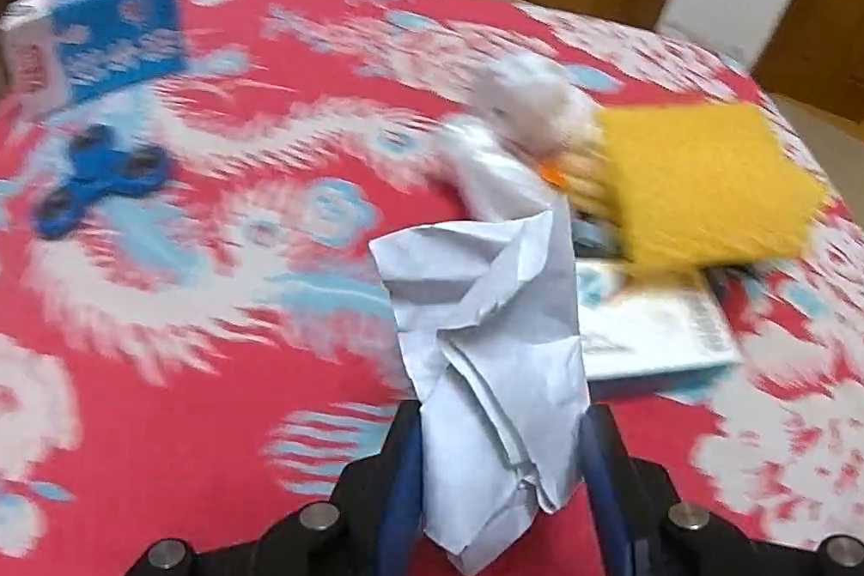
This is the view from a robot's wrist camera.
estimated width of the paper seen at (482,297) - 4 cm
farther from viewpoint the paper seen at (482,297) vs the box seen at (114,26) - the box
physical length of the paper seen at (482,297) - 7 cm
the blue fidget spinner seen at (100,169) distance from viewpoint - 18 cm
